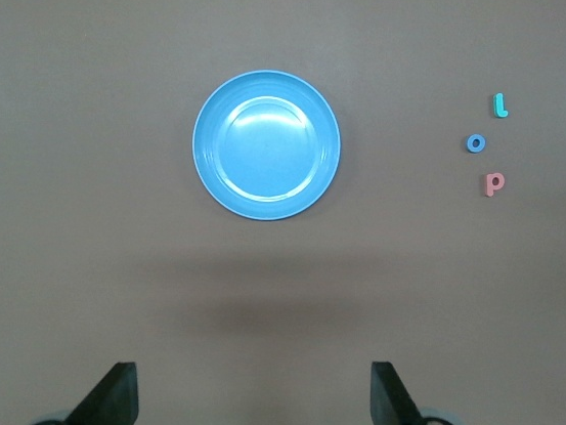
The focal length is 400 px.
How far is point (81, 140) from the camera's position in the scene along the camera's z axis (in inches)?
21.61

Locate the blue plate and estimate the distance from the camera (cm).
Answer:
[266,144], 54.8 cm

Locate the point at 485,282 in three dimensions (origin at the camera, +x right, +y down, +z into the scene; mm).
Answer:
(299, 103, 583)

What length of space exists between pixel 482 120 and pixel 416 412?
0.532 metres

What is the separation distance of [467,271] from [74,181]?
1.907ft

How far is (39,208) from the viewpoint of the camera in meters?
0.561

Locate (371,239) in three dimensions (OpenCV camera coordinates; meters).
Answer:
(0.126, 0.039, 0.572)

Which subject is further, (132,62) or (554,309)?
(554,309)

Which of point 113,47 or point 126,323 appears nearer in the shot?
point 113,47

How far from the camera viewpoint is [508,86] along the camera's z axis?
21.49 inches

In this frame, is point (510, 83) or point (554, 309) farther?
point (554, 309)

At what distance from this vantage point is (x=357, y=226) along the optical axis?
569mm

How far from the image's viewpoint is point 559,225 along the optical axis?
57.3 centimetres

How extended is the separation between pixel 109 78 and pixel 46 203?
0.650ft

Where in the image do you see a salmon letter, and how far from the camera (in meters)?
(494,184), 0.565 meters

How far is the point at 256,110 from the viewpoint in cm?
54.1

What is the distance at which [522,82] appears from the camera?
0.545m

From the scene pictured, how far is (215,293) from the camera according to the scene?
0.579 meters

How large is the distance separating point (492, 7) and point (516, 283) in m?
0.387
